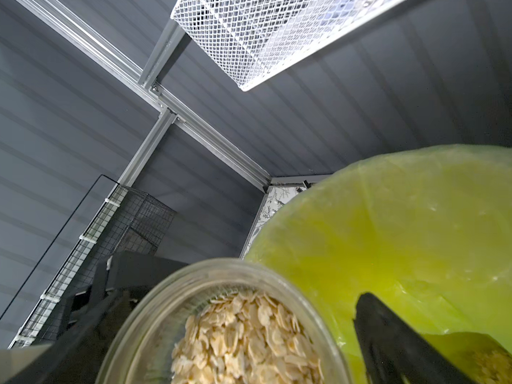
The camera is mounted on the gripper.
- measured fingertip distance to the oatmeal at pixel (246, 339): 1.3 centimetres
